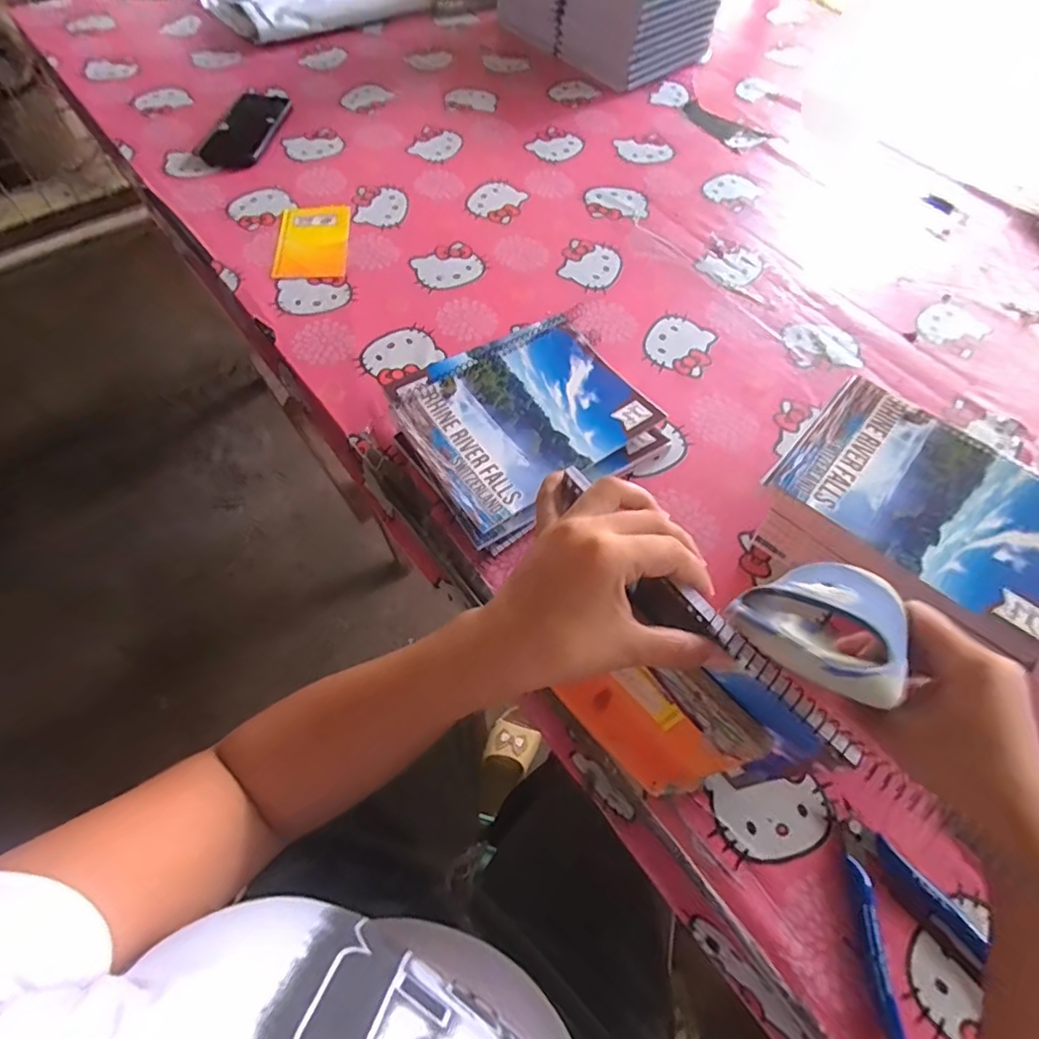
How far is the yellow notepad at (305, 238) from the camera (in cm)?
65.6
